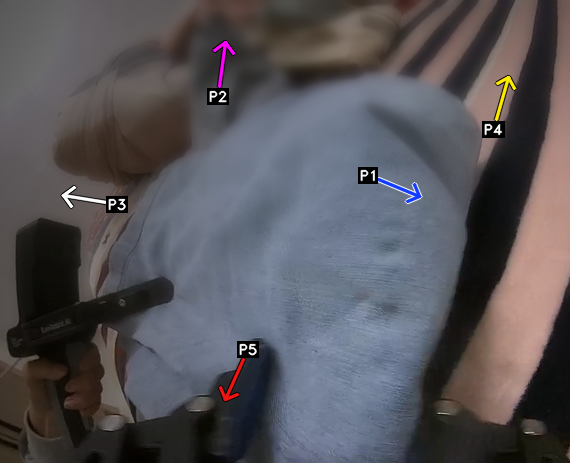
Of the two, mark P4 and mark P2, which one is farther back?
Mark P2.
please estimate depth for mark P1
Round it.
9 cm.
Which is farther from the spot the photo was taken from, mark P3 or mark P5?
Mark P3.
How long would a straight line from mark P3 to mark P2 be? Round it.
198 cm.
